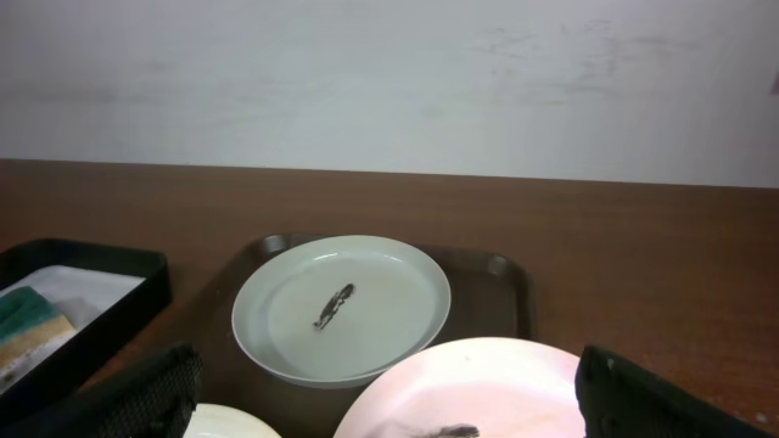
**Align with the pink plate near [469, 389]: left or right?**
right

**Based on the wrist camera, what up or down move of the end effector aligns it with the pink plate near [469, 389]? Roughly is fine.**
0.16 m down

